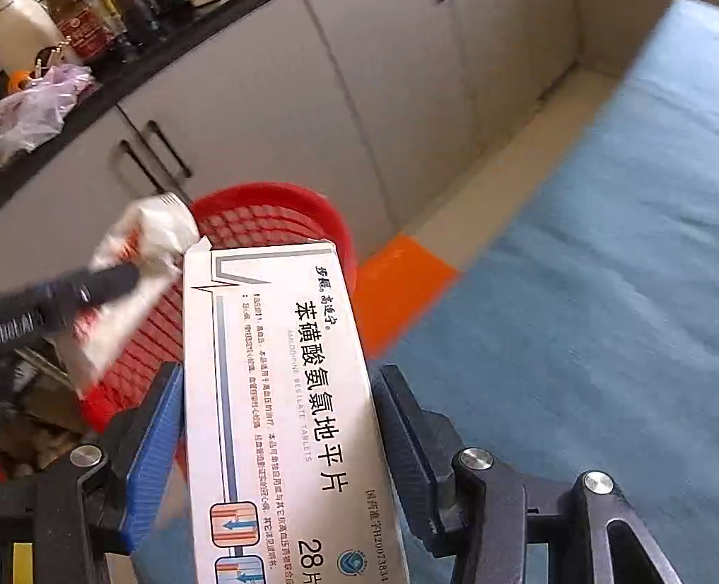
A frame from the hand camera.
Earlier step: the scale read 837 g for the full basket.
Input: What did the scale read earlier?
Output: 837 g.
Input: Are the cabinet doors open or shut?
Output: Shut.
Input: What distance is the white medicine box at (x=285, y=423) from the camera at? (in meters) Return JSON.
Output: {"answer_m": 0.098}
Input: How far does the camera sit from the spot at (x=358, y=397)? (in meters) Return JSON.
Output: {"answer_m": 0.104}
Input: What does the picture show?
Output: A gripper is at a white medicine box with Chinese text, with a red mesh basket, pale cabinets and a blue surface behind it.
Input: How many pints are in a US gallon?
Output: There are 8 US pints in one US gallon.
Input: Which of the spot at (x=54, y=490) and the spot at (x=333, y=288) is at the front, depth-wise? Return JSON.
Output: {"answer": "spot at (x=54, y=490)"}
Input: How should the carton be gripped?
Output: Gently by its sides, without crushing it.
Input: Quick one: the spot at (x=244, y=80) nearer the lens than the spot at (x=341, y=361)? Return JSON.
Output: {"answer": false}
